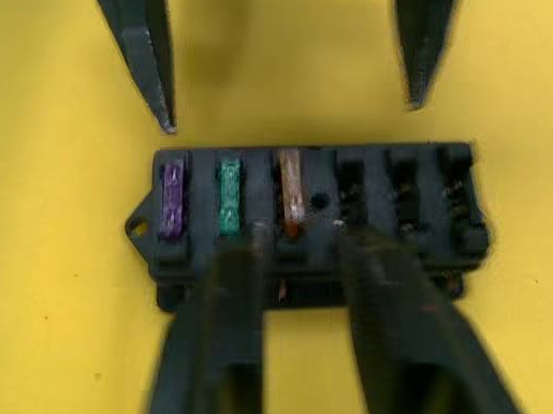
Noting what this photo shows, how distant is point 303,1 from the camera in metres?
0.166

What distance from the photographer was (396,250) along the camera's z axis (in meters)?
0.082

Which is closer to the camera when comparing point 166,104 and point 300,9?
point 166,104

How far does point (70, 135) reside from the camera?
14.0 centimetres

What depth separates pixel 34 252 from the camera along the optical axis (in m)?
0.127

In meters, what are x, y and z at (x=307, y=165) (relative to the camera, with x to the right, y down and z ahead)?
(0.008, -0.011, 0.117)

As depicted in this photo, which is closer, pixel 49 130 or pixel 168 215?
pixel 168 215

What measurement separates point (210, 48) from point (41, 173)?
74 millimetres

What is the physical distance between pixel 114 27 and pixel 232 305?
89mm

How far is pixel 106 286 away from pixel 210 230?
4.3 cm

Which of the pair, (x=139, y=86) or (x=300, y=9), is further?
(x=300, y=9)

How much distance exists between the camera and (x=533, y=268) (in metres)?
0.137

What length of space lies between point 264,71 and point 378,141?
0.049 meters

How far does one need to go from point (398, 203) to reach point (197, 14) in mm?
106

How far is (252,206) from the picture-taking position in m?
0.113

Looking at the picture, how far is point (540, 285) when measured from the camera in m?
0.136

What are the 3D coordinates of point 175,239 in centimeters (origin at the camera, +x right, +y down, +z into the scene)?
(-2.5, 0.8, 10.5)

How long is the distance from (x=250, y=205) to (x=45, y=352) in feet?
0.243

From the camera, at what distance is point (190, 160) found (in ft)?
0.374

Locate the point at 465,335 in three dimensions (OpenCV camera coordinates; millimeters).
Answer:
(29, 20, 65)

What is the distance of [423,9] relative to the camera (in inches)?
4.55
